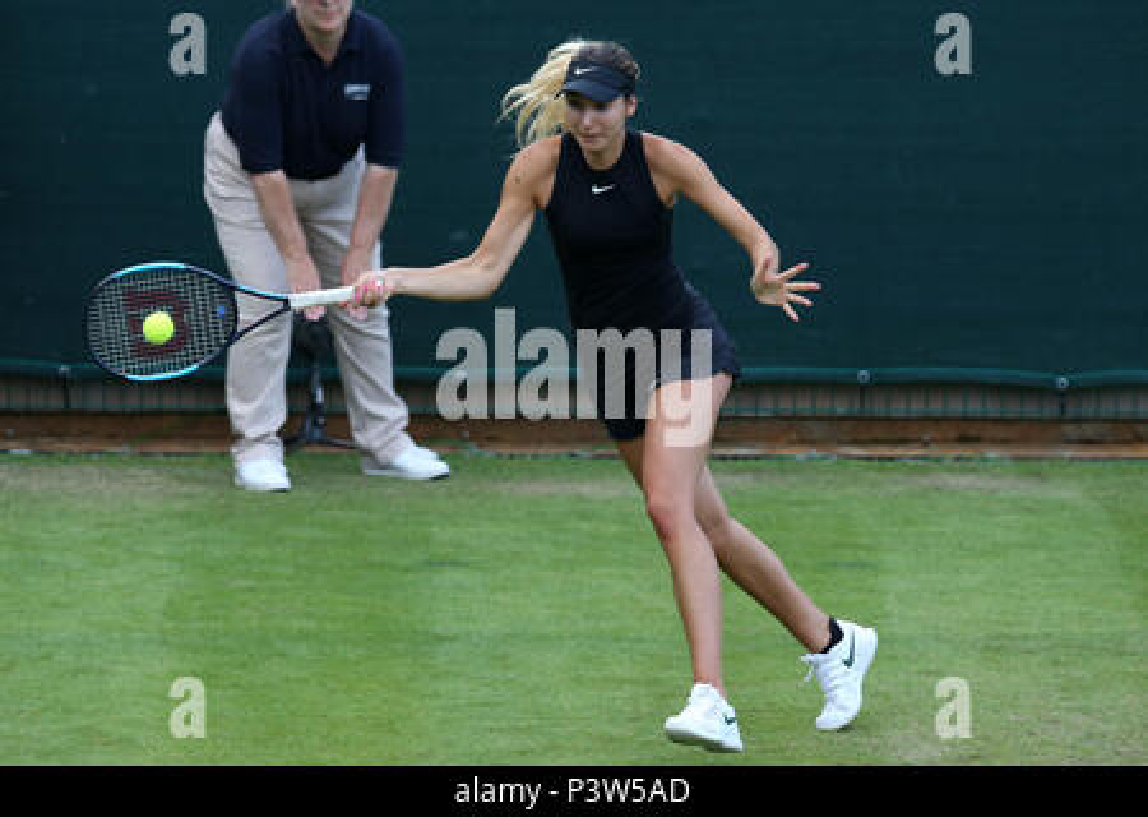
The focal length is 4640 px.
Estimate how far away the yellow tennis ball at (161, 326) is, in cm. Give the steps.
Endpoints: (158, 309), (158, 346)
Actual span ~ 9.4 cm
Span in pixels = 346 - 309 = 37 px
Distance from the camera = focal length * actual span / span in pixels = 4640 * 9.4 / 37 = 1178.8 cm
